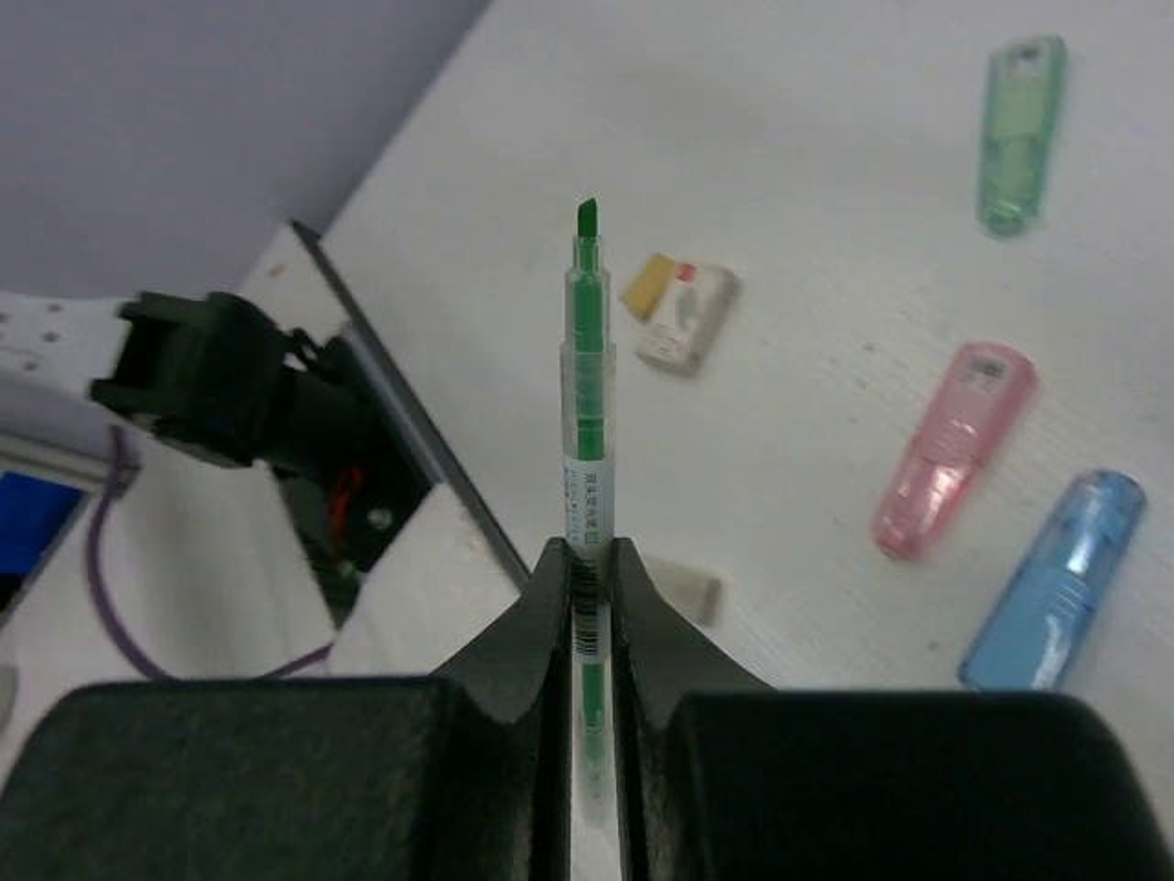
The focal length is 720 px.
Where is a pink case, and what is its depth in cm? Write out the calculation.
Pixel: (987, 380)
Endpoints: (895, 557), (1007, 347)
Size in the image = sqrt((1007 - 895)**2 + (557 - 347)**2) = 238 px
Physical size ~ 8.6 cm
Distance from the camera = focal length * physical size / size in the image = 720 * 8.6 / 238 = 26.0 cm
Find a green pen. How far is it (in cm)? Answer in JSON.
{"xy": [589, 353], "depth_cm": 12.5}
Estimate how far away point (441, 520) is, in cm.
41.4
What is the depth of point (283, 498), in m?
0.528
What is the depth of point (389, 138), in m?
0.670
